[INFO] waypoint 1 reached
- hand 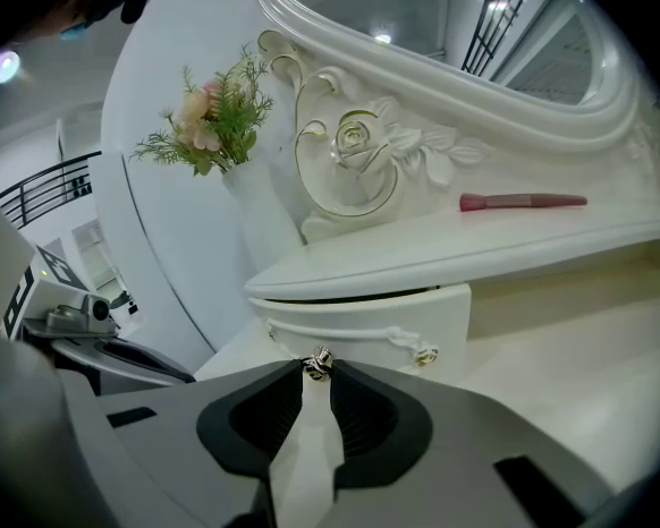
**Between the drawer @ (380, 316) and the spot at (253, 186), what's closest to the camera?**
drawer @ (380, 316)

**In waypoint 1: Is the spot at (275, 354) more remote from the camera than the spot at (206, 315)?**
No.

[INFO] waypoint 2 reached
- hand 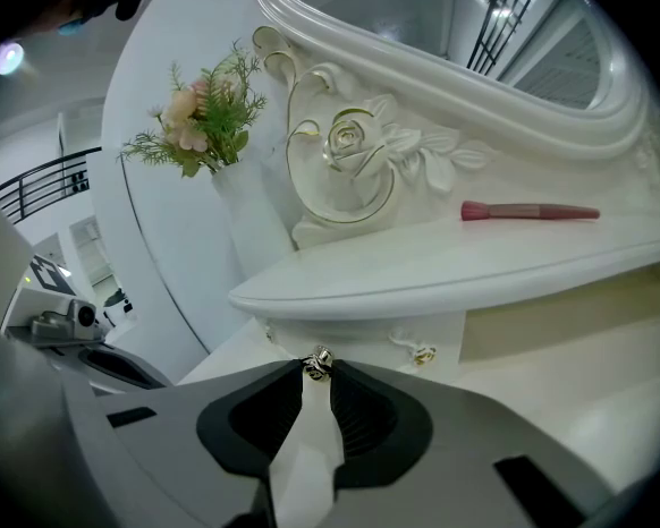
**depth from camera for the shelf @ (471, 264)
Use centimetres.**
6.7

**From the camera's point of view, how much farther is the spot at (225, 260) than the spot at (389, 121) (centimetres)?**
27.8

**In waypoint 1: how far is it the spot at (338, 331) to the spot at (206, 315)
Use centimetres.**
93.3

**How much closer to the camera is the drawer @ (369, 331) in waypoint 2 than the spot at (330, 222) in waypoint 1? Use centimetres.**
11.8

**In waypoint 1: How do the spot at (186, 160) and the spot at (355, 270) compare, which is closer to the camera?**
spot at (355, 270)

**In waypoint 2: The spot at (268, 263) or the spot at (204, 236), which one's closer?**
spot at (268, 263)

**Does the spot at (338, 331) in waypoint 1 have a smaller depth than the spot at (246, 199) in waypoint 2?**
Yes.

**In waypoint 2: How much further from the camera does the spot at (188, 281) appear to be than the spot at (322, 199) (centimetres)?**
40.9

